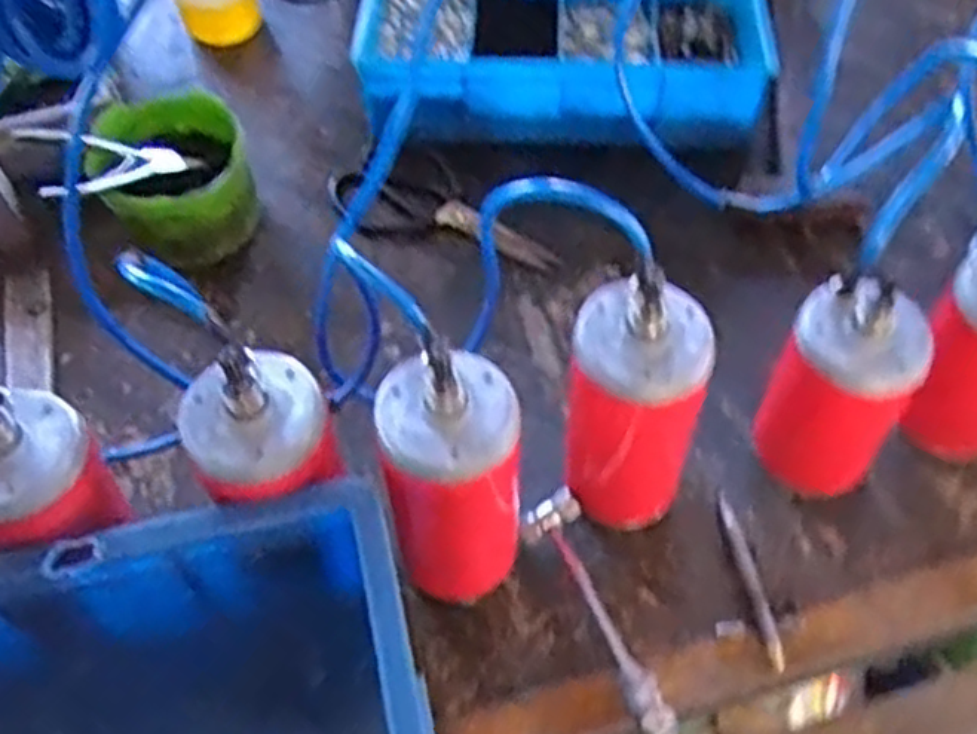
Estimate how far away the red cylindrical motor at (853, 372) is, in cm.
60.0
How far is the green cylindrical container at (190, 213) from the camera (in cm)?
75.9
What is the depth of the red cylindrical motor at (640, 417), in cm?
58.2
